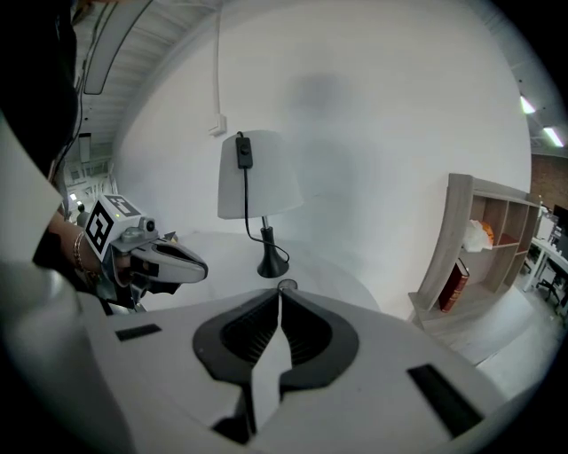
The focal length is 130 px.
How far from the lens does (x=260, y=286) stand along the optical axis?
33.7 cm

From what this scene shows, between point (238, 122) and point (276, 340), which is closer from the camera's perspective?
point (276, 340)

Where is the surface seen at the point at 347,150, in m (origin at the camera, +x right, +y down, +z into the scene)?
(0.244, -0.272, 0.431)

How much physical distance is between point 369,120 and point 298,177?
356 mm

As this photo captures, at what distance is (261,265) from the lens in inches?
15.49

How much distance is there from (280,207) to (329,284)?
0.234m

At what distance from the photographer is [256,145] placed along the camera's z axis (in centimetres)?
22.5

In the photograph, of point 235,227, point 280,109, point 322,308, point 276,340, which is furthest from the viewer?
point 235,227

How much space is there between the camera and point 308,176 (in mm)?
512

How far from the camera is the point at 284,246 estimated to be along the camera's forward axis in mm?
536

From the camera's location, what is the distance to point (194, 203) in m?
0.787

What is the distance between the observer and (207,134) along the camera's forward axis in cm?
59.4

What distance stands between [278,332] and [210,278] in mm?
277

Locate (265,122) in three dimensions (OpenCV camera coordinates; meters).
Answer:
(-0.067, -0.429, 0.490)

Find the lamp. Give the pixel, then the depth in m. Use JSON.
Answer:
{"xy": [260, 175], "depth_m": 0.232}

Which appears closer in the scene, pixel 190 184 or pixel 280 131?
pixel 280 131

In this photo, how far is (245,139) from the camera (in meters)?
0.213

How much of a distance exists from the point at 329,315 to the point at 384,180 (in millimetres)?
547
